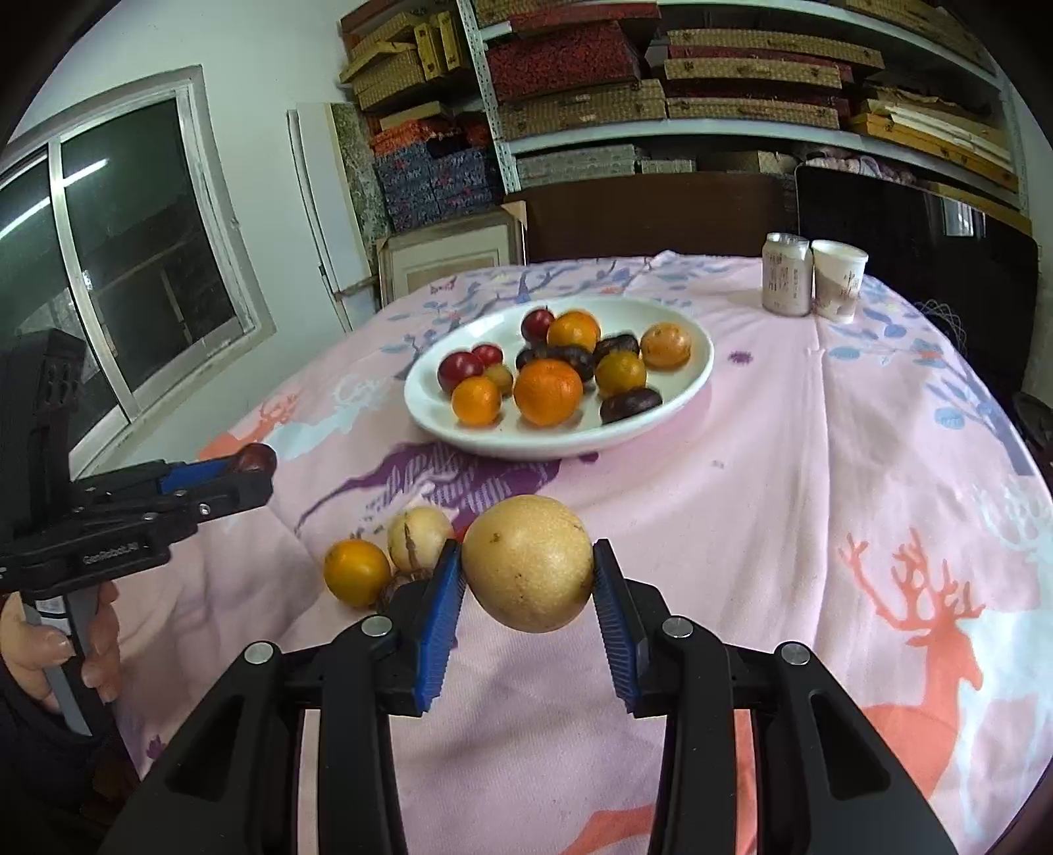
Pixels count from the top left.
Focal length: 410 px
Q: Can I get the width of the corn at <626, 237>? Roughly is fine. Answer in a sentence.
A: I don't see any corn in this image.
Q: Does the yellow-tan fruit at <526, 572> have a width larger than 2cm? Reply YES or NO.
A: YES
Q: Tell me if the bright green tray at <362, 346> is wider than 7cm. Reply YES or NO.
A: I don't see the bright green tray anywhere in the frame.
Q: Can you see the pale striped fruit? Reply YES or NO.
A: YES
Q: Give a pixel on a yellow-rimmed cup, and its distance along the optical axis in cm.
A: I can't spot any yellow-rimmed cup.
